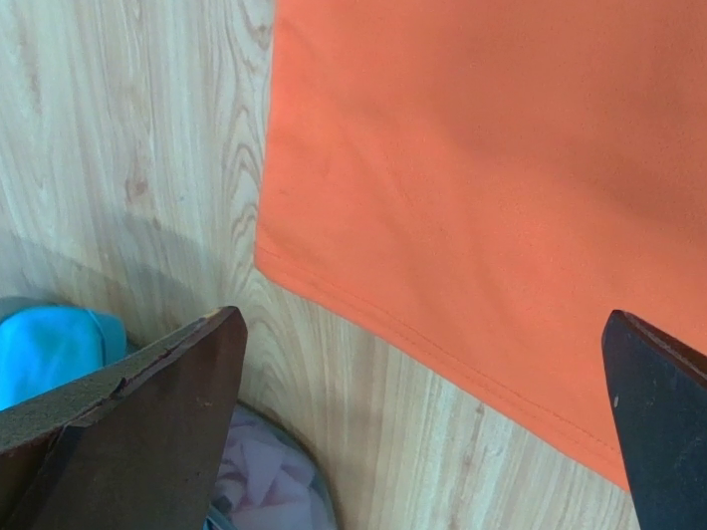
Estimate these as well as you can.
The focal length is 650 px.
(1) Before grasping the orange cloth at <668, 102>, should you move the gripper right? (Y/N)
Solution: Y
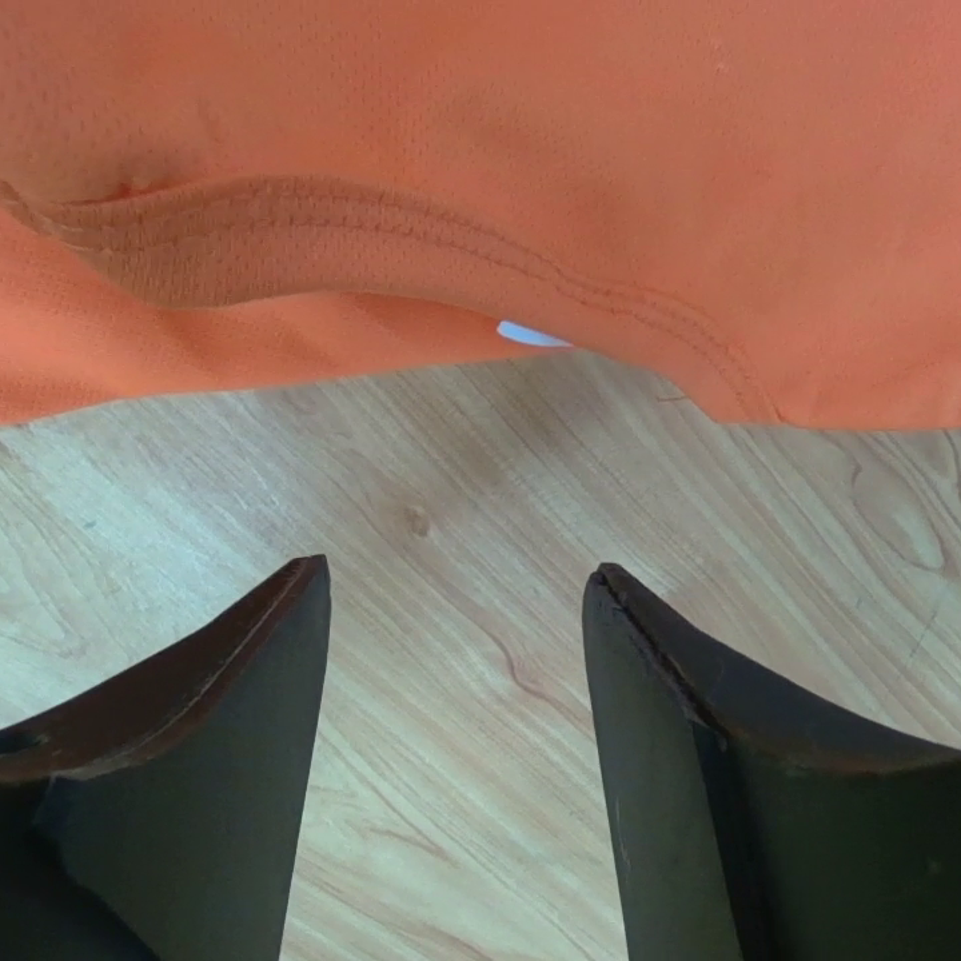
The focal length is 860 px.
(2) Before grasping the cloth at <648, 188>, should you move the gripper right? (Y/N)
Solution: Y
